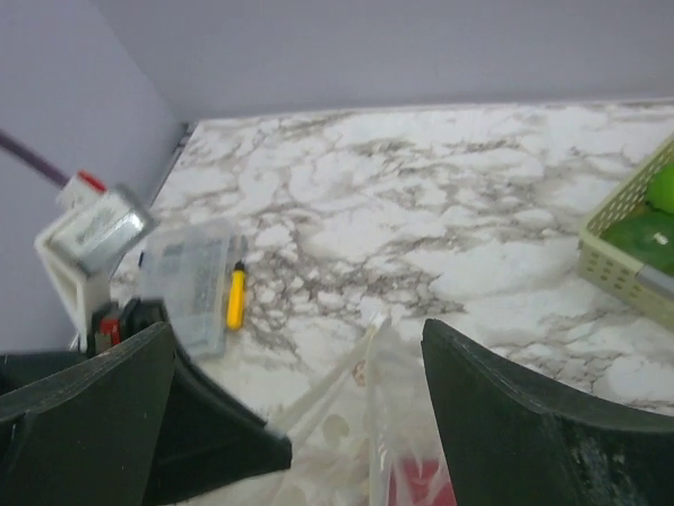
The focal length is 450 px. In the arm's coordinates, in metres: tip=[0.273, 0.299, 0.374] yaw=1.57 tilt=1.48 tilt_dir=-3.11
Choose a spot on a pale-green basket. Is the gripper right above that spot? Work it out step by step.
Pale-green basket: at (607, 266)
Going straight down, the gripper lands at: (427, 483)
Gap right in the picture ≈ 0.200 m
Gap up in the picture ≈ 0.176 m
Picture right, in the arm's axes = (cos(yaw), sin(yaw)) = (cos(1.57), sin(1.57)) = (0.001, 1.000)
Picture up, in the arm's axes = (-sin(yaw), cos(yaw)) = (-1.000, 0.001)
Move = gap right · picture right + gap up · picture up = 0.200 · (0.001, 1.000) + 0.176 · (-1.000, 0.001) = (-0.176, 0.200) m
New position = tip + move = (0.273, 0.299) + (-0.176, 0.200) = (0.097, 0.499) m
Distance to move = √((-0.176)² + 0.200²) = 0.266 m
Lined up (within 0.02 m)? 0.266 ≥ 0.02, so no
